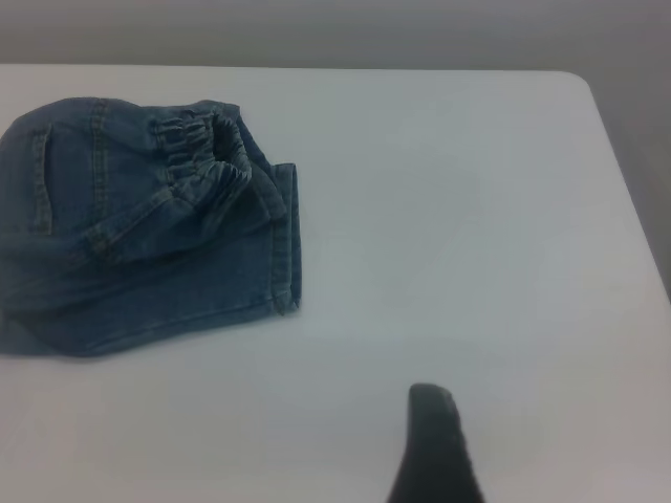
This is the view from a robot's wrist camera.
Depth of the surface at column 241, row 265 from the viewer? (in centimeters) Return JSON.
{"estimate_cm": 51.4}
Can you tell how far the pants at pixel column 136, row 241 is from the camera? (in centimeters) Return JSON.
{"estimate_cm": 46.9}
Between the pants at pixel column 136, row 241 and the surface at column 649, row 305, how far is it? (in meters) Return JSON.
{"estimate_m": 0.394}
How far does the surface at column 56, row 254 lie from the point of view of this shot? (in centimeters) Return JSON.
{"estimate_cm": 47.4}
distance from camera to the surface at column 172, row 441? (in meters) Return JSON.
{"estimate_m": 0.433}
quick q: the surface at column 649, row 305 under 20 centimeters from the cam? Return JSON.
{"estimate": false}
